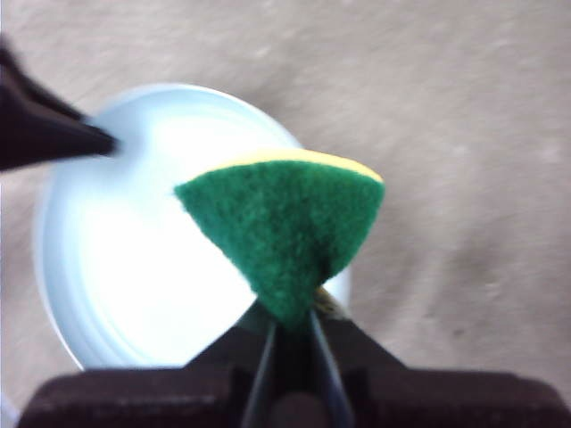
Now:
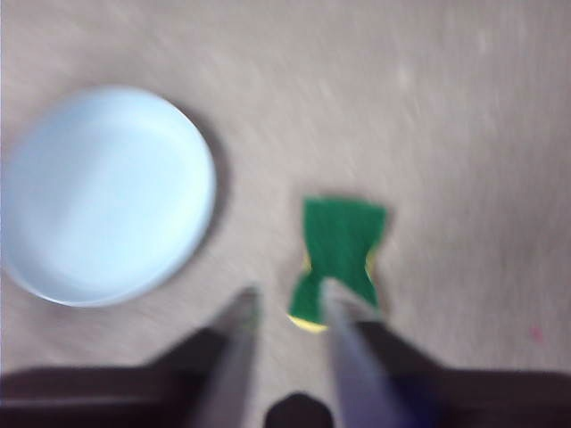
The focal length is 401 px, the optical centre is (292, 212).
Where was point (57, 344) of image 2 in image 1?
hidden
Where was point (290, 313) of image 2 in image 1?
hidden
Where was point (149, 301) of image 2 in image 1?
hidden
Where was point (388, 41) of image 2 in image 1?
[534, 105]
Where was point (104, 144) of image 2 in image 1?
hidden
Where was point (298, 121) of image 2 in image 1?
[424, 174]
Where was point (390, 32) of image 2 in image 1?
[537, 96]
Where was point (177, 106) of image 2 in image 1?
[301, 142]
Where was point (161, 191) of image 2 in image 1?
hidden
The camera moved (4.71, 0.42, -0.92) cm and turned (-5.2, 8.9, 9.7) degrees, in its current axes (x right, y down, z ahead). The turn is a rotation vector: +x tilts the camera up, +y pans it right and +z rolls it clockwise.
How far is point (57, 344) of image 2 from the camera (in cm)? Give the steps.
Match in image 1: hidden, so can't triangulate
Depth: about 34.0 cm
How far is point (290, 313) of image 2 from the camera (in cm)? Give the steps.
Match in image 1: hidden, so can't triangulate
Depth: about 30.0 cm
